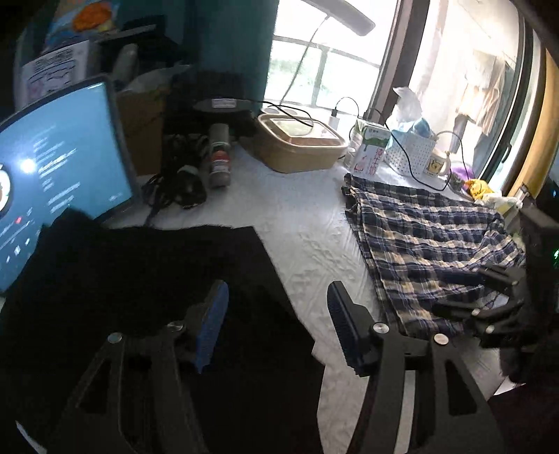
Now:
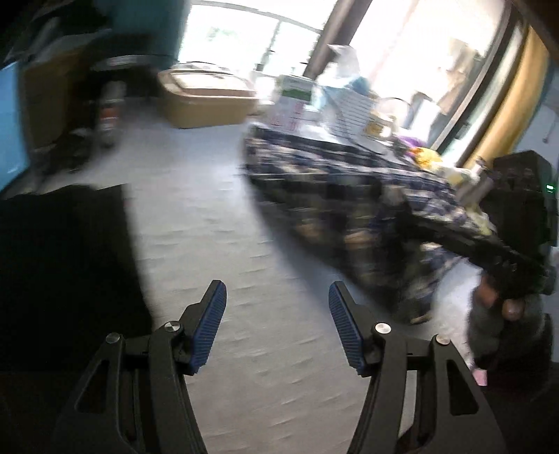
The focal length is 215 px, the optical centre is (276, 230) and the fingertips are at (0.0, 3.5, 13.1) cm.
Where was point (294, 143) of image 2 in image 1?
[378, 189]
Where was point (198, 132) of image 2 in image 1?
[295, 176]
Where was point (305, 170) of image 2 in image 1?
[394, 214]
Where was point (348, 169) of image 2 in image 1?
[422, 210]
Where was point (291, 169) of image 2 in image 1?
[384, 214]
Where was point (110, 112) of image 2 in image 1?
[221, 155]
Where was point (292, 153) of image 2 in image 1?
[380, 199]
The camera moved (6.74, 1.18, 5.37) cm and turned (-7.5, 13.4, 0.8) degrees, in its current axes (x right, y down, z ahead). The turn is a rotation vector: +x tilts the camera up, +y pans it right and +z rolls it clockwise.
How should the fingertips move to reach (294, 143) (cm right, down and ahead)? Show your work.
In image 1: (378, 189)
Lens distortion: too large to triangulate
Depth ≈ 29.7 cm
Right of the camera ≈ 2.6 cm
Down from the camera ≈ -12.7 cm
Offset = (right, down, depth) − fingertips = (2.6, -12.7, 29.7) − (0.0, 3.5, 13.1) = (2.6, -16.2, 16.6) cm
Between the fingers? no
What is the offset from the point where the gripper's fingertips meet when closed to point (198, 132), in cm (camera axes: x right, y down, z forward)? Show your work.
In image 1: (295, 176)
Lens distortion: too large to triangulate
Depth ≈ 27.2 cm
Right of the camera ≈ -11.1 cm
Down from the camera ≈ -14.1 cm
Offset = (right, down, depth) − fingertips = (-11.1, -14.1, 27.2) − (0.0, 3.5, 13.1) = (-11.1, -17.6, 14.1) cm
Between the fingers? no
